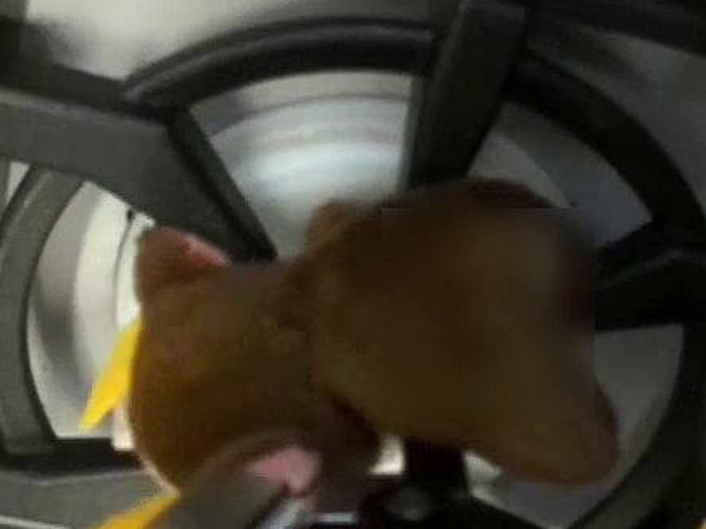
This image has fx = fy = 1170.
Camera distance of point <616, 173>, in cm? A rough figure will do. Answer: 16 centimeters
For this image, is the camera closer to point <232, 229> or not, when compared with point <651, 399>? Answer: yes
Which is nearest the camera out of point <660, 26> and point <45, 517>? Answer: point <660, 26>
Give me the range from the camera to point <396, 94>. Measure in cm. A rough figure will do. Answer: 16 centimeters
What's the camera's distance to point <93, 42>, in cm? A rough figure will do. Answer: 16 centimeters
